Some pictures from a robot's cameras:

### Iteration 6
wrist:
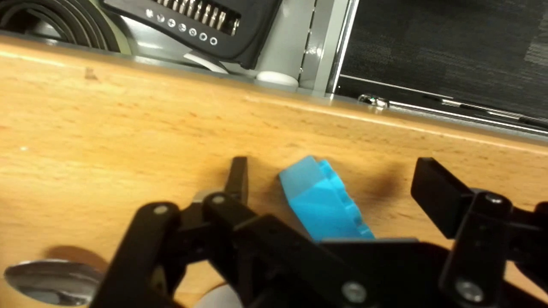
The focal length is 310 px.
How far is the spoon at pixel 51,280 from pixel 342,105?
0.182 m
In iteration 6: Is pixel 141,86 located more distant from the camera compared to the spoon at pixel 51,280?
no
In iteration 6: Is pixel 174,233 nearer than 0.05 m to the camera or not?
no

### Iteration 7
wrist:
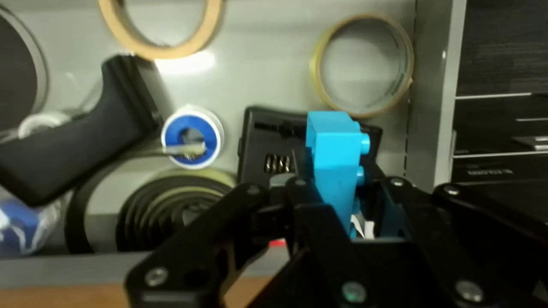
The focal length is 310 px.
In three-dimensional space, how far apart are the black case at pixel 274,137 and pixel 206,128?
0.067 m
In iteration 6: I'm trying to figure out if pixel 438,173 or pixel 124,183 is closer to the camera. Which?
pixel 438,173
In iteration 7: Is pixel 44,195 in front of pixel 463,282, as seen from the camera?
no

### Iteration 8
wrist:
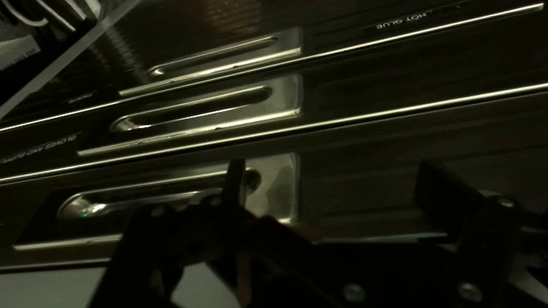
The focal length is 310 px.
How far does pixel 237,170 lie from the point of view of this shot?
0.142 m
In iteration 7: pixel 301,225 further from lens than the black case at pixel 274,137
no
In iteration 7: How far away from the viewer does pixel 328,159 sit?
0.143 m
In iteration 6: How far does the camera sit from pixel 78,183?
0.161 m
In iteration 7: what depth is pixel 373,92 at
0.310 m
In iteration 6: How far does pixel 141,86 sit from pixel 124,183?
0.053 m
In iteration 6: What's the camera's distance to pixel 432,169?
0.145 m
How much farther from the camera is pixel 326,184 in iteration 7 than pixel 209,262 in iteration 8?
0.029 m
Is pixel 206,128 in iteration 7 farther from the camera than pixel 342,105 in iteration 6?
yes
